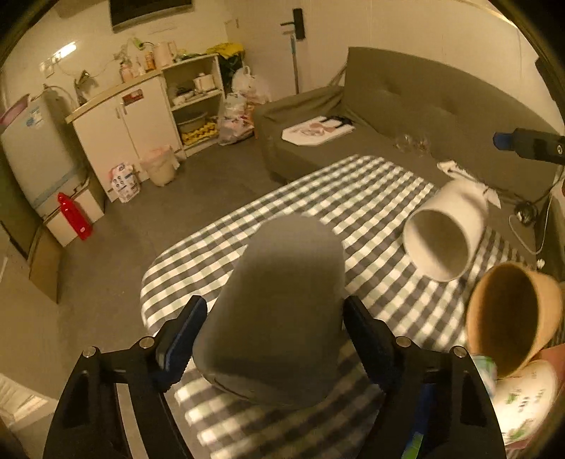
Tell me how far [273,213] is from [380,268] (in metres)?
0.129

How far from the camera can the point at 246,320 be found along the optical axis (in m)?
0.087

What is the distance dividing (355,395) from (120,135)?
1719 millimetres

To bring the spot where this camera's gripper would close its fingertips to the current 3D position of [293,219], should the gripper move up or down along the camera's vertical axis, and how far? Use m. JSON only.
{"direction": "up", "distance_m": 0.049}

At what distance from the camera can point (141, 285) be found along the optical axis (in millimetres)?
809

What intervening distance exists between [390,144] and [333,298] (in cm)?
92.2

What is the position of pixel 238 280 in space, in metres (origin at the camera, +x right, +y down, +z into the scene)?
(-0.018, 0.019, 0.107)

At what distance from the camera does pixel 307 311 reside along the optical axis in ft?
0.297

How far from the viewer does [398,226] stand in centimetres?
21.3

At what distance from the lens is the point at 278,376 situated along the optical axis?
73mm

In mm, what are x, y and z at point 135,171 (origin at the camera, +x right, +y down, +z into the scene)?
(-1028, -527, 1320)

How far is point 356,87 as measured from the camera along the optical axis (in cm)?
83.6

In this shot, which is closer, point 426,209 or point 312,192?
point 426,209

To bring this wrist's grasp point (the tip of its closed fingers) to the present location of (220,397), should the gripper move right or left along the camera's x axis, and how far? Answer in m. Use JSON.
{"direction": "left", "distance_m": 0.038}

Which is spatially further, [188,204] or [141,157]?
[141,157]

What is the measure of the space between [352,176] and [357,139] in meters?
0.665

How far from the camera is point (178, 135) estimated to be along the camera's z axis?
1.415 metres

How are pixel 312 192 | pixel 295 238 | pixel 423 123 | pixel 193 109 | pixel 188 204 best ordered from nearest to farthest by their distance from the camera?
pixel 295 238 → pixel 312 192 → pixel 423 123 → pixel 188 204 → pixel 193 109

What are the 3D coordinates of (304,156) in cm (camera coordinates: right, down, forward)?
(11.2, -31.7, 76.2)

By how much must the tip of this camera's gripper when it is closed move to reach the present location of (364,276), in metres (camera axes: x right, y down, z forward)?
(0.080, -0.005, 0.049)

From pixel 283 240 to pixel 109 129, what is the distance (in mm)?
1634

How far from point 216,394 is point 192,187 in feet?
4.324

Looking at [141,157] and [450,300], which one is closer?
[450,300]

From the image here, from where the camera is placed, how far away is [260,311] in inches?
3.54

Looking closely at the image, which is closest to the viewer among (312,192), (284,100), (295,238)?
(295,238)

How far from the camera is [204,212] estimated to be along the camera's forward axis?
109.0 cm

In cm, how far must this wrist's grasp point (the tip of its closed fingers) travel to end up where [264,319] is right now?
4.4
